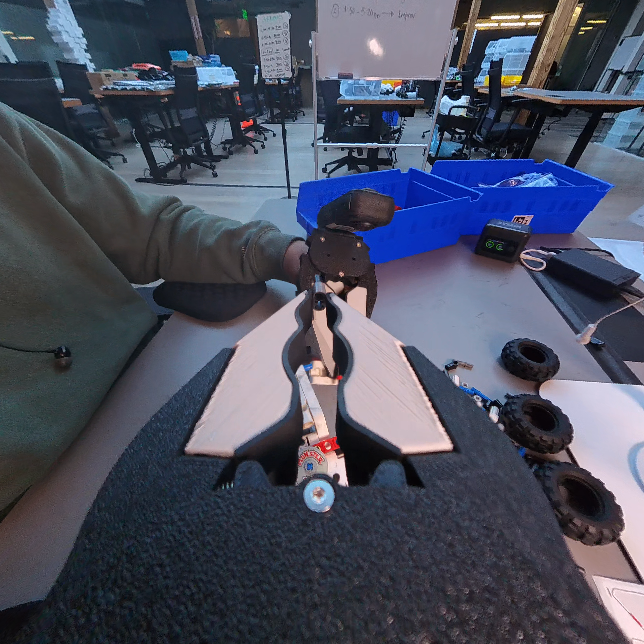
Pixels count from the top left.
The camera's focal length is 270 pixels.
Does the surface at (42,211) sit beyond the 50 cm mark from the camera?
no
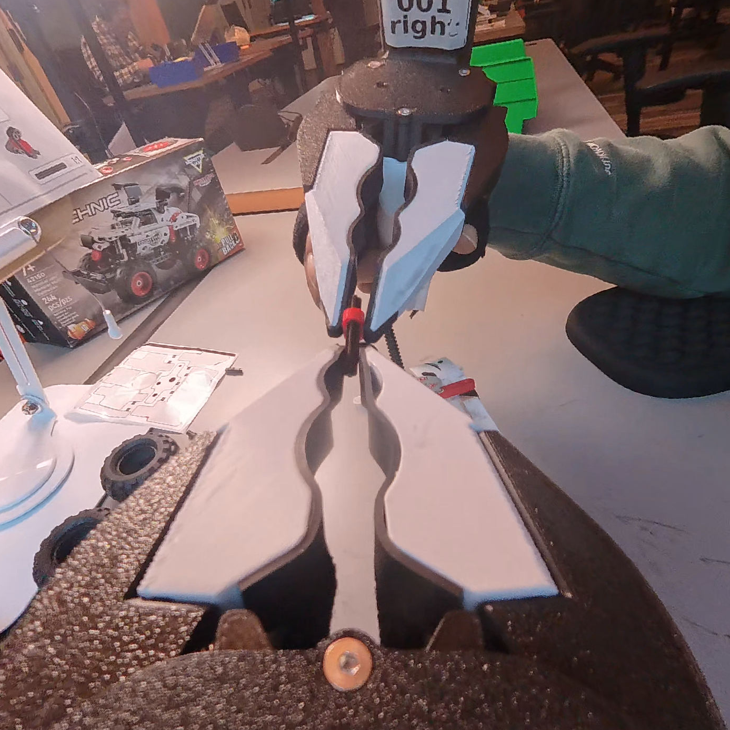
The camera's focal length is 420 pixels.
Does the toy truck box at (139,230) sit beyond the 99 cm mark from the camera?
no
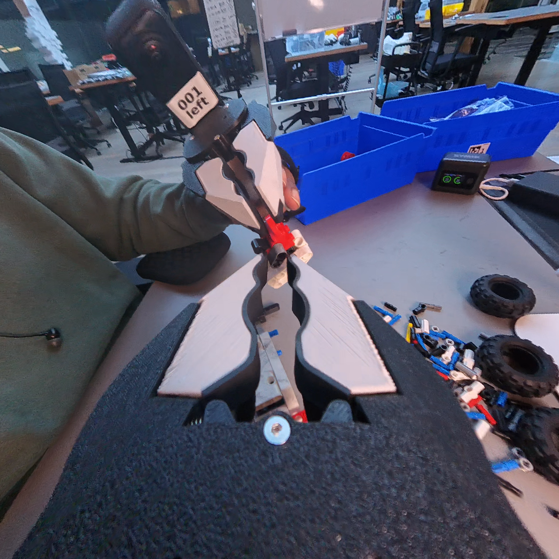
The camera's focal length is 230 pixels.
Does the grey table at (393,248) sit beyond the 20 cm mark from the camera?
yes
